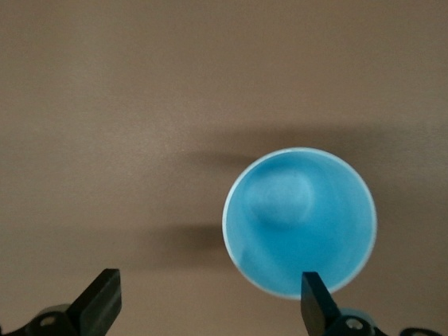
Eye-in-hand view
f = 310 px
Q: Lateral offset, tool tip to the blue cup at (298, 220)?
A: right: 6.2 cm
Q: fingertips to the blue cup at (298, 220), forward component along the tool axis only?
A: 7.1 cm
